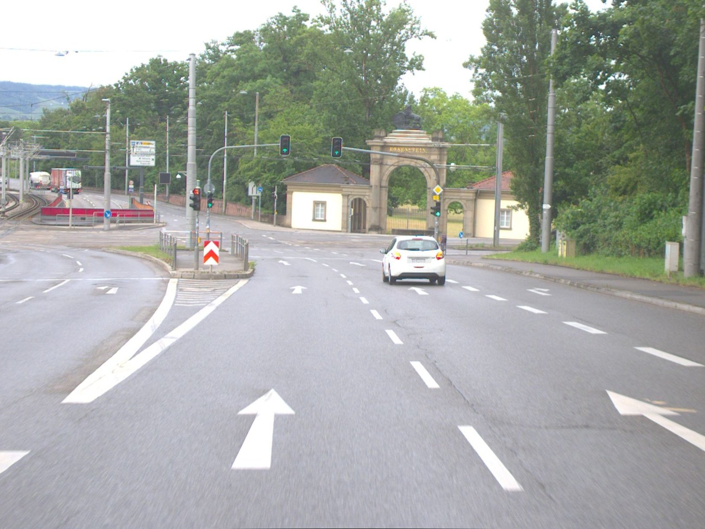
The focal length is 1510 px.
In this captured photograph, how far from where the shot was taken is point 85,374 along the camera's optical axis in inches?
618

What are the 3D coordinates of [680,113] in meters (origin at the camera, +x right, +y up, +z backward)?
(13.16, 6.02, -60.44)

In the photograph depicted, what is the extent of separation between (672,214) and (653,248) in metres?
1.44

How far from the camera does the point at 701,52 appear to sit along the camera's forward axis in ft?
166

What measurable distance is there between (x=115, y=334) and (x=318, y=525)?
14073mm

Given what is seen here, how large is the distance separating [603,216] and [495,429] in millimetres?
57723

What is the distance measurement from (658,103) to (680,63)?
862cm

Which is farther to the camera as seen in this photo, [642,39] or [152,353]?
[642,39]

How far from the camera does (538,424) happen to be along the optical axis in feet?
38.4

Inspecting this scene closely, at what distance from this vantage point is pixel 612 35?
58.3 m

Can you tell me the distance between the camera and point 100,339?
20.3 meters

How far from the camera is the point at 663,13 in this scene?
51.5 m

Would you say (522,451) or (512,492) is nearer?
(512,492)

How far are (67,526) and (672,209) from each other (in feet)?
160

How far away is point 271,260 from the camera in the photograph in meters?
48.5

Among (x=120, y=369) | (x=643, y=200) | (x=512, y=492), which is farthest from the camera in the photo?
(x=643, y=200)

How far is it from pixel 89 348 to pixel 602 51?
4937 centimetres

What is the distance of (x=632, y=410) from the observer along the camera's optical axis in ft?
41.7

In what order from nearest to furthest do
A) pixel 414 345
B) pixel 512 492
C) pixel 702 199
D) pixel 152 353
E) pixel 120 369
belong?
pixel 512 492, pixel 120 369, pixel 152 353, pixel 414 345, pixel 702 199

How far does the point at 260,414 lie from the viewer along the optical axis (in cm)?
1220

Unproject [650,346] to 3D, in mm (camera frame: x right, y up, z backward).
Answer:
(3778, -1038, -19166)

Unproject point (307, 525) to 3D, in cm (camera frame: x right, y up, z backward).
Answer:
(-23, -132, -770)

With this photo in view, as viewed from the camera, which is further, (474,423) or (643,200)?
(643,200)
